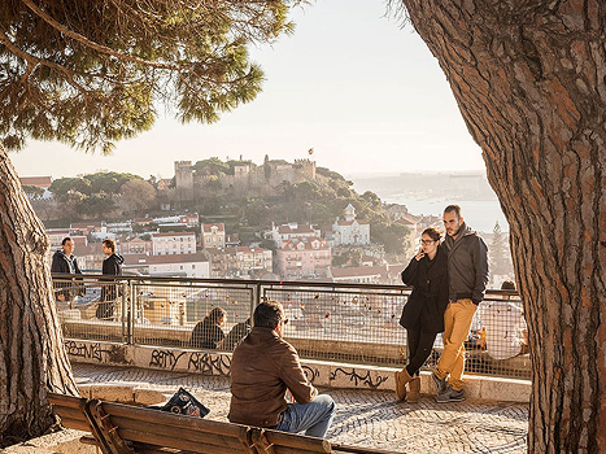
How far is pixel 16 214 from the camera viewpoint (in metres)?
5.30

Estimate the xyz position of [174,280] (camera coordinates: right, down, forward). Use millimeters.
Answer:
(-1547, 649, 9198)

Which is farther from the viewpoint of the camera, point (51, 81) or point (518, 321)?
point (51, 81)

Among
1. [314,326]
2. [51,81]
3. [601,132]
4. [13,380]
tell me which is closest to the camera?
[601,132]

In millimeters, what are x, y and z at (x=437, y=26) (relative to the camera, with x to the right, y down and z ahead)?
(574, -854, 3276)

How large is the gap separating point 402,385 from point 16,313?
3568mm

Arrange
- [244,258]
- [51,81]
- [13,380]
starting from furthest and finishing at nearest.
[244,258]
[51,81]
[13,380]

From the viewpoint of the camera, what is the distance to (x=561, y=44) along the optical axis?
309 centimetres

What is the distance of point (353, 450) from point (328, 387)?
14.3 ft

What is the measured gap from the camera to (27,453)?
4745mm

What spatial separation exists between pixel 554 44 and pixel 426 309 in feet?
13.6

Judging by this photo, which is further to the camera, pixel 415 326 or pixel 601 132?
pixel 415 326

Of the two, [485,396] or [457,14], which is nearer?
[457,14]

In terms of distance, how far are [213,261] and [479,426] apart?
241ft

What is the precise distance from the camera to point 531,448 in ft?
11.5

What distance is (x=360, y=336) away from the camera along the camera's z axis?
811 centimetres

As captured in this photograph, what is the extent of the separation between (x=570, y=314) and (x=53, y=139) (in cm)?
1091

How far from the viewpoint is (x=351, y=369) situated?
7823mm

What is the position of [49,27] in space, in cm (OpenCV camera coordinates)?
(-319, -251, 960)

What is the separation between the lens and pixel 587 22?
3.09m

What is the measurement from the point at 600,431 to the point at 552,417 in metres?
0.20

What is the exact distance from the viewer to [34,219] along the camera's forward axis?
5.48 metres

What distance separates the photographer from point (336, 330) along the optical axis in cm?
824
